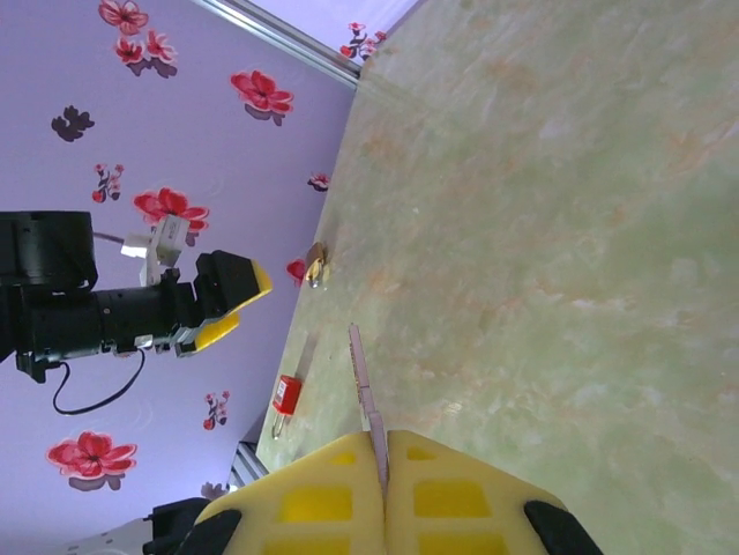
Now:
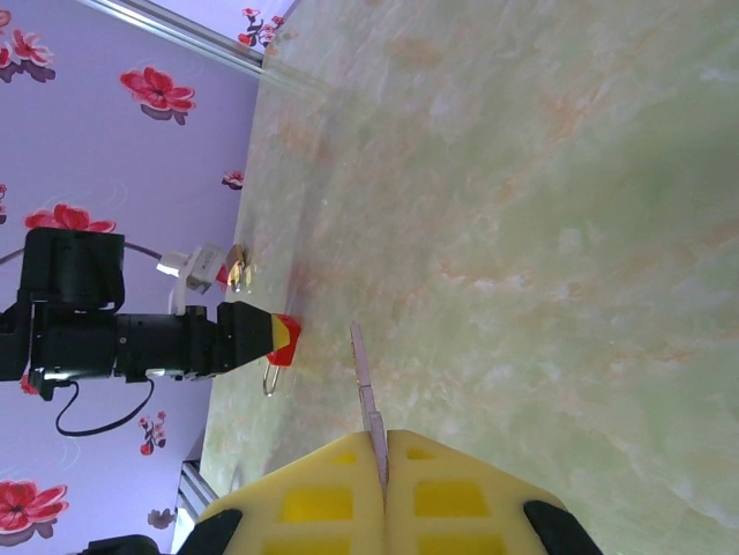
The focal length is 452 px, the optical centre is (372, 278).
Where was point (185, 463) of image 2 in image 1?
[241, 443]
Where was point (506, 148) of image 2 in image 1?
[619, 176]
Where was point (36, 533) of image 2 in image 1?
[106, 484]
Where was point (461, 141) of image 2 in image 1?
[570, 165]
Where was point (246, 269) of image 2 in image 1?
[325, 267]
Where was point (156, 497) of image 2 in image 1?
[211, 471]
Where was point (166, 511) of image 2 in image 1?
[218, 486]
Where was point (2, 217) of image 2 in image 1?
[116, 194]
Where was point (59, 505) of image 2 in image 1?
[128, 462]
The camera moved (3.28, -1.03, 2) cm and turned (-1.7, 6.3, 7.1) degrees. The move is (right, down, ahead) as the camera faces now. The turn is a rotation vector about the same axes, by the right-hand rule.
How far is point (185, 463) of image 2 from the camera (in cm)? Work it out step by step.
Same point in image 1: (241, 443)
Lens distortion: small
Without the rotation = (241, 443) rotated by (1.7, -6.3, -7.1) degrees = (209, 452)
Parallax in x = 209 - 185 = 24 px
Pixels from centre = 209 - 372 = -163 px
Depth = (focal length * move right - pixels from centre * move ahead) / parallax = (452 * 3.28 - (-163) * 2) / 24 = (1482.56 - (-326)) / 24 = 1808.56 / 24 = 75.4 cm
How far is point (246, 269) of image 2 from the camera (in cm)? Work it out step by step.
Same point in image 1: (325, 267)
Lens distortion: small
Without the rotation = (325, 267) rotated by (1.7, -6.3, -7.1) degrees = (272, 262)
Parallax in x = 272 - 246 = 26 px
Pixels from centre = 272 - 372 = -100 px
Depth = (focal length * move right - pixels from centre * move ahead) / parallax = (452 * 3.28 - (-100) * 2) / 26 = (1482.56 - (-200)) / 26 = 1682.56 / 26 = 64.7 cm
